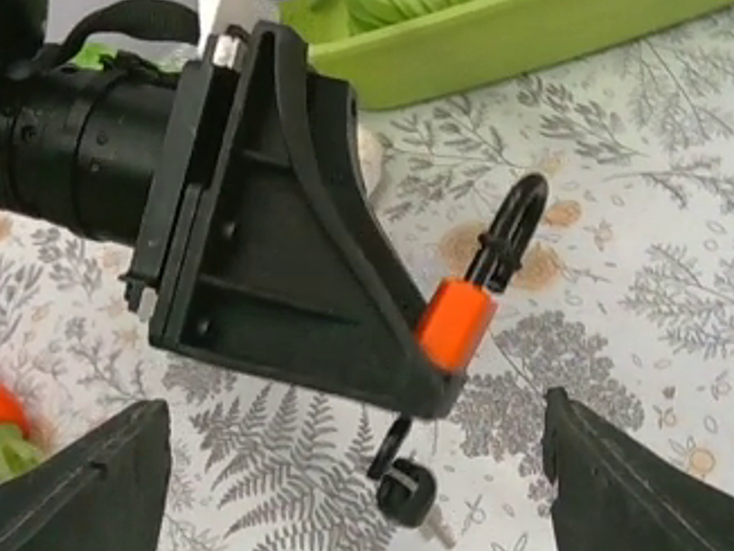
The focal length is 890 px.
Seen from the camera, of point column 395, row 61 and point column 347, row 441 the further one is point column 395, row 61.
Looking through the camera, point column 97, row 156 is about 28.3 cm away.
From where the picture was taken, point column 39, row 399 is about 57.6 cm away.
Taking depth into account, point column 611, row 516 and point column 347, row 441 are 36.5 cm apart.
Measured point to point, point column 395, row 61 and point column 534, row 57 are 8.8 cm apart.
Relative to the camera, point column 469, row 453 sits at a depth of 43.7 cm.
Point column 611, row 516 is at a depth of 11.0 cm.
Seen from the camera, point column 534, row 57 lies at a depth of 55.5 cm.
